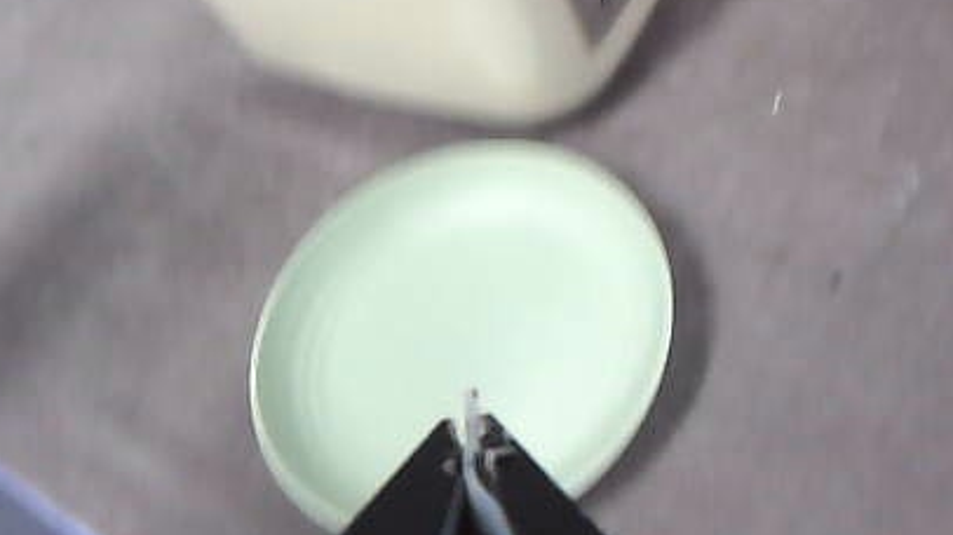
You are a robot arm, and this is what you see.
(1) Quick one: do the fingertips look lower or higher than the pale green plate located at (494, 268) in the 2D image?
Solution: Lower
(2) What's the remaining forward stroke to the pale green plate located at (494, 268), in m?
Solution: 0.348 m
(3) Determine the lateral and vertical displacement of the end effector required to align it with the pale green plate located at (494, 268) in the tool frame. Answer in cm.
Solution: Right: 1.3 cm, down: 12.1 cm
